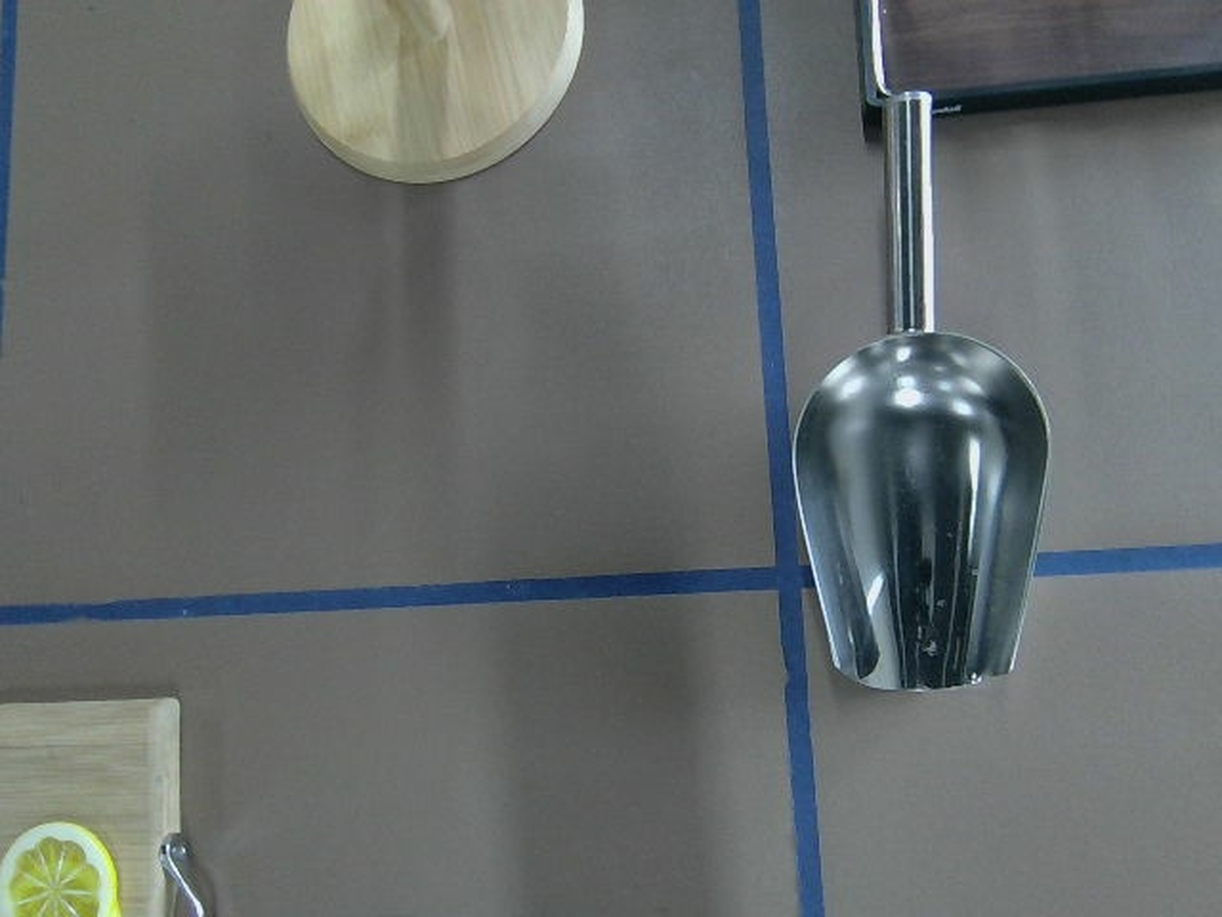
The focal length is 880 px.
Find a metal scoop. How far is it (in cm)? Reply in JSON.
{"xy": [923, 434], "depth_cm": 35.3}
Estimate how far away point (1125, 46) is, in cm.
38.4
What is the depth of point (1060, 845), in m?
0.360
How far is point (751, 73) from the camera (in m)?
0.418
